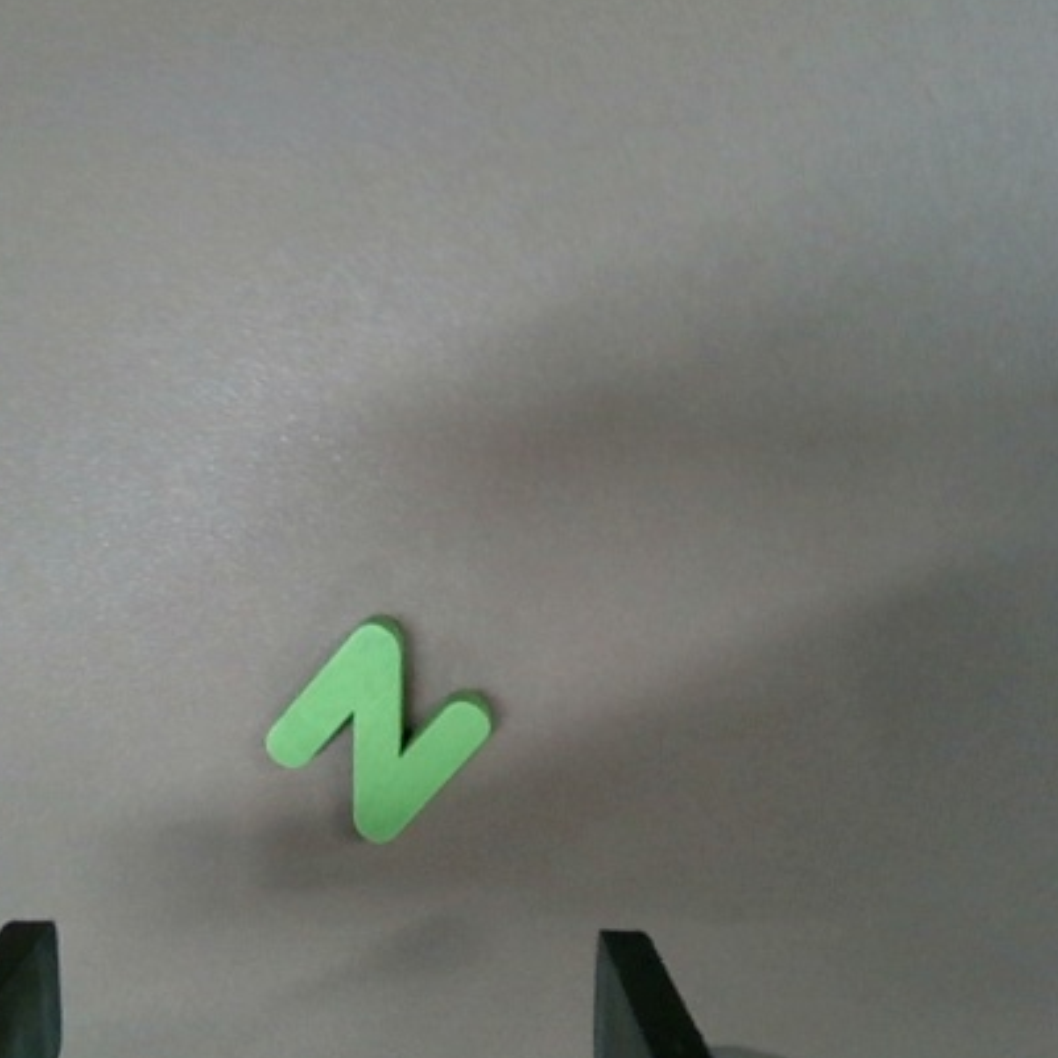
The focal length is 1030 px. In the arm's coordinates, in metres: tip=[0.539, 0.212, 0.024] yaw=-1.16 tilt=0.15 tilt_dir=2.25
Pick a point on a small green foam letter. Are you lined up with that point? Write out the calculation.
Small green foam letter: at (357, 689)
Where the gripper would land: (359, 911)
Gap right in the picture ≈ 0.002 m
Gap up in the picture ≈ 0.045 m
Picture right, in the arm's axes = (cos(yaw), sin(yaw)) = (cos(-1.16), sin(-1.16)) = (0.399, -0.917)
Picture up, in the arm's axes = (-sin(yaw), cos(yaw)) = (0.917, 0.399)
Move = gap right × picture right + gap up × picture up = 0.002 × (0.399, -0.917) + 0.045 × (0.917, 0.399) = (0.042, 0.016) m
Target = tip + move = (0.539, 0.212) + (0.042, 0.016) = (0.581, 0.228) m
Length of the move = √(0.042² + 0.016²) = 0.045 m
Lined up (within 0.02 m)? 0.045 ≥ 0.02, so no
